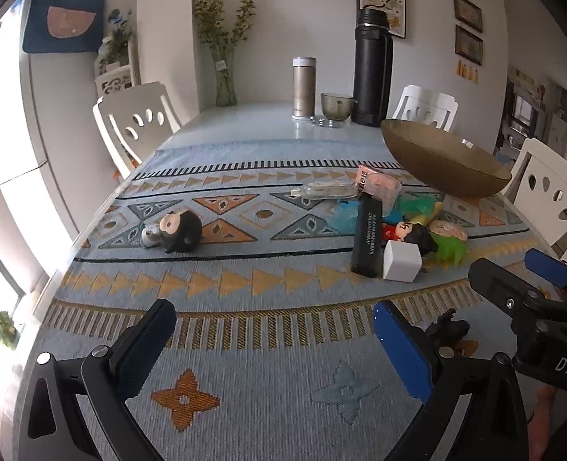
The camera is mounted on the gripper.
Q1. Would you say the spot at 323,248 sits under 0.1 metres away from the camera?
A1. No.

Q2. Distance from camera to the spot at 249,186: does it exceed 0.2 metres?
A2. Yes.

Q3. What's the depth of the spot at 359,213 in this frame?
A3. The camera is 21 centimetres from the spot at 359,213.

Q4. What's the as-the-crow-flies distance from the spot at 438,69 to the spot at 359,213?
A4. Close to 132 centimetres.

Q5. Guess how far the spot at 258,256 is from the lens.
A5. Roughly 21 centimetres.

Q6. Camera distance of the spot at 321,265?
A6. I'd say 20 centimetres.

